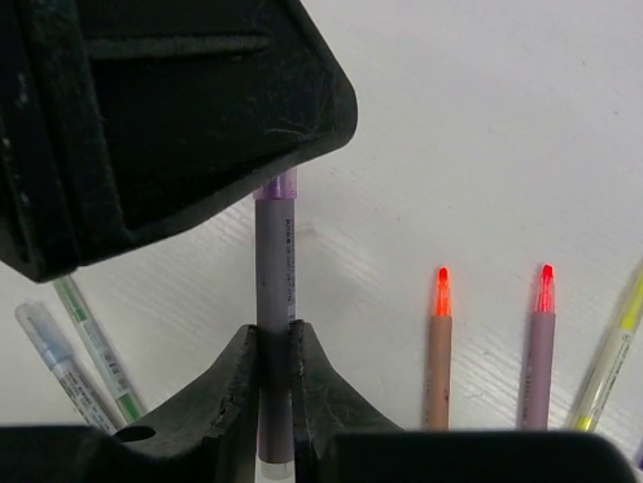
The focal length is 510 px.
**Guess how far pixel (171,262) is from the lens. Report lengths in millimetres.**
288 mm

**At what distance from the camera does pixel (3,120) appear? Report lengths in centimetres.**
5 cm

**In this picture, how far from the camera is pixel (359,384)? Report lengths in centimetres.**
27 cm

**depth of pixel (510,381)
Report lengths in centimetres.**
26 cm

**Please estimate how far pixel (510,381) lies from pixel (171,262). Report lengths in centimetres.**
19 cm

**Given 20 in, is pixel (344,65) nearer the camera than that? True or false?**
true

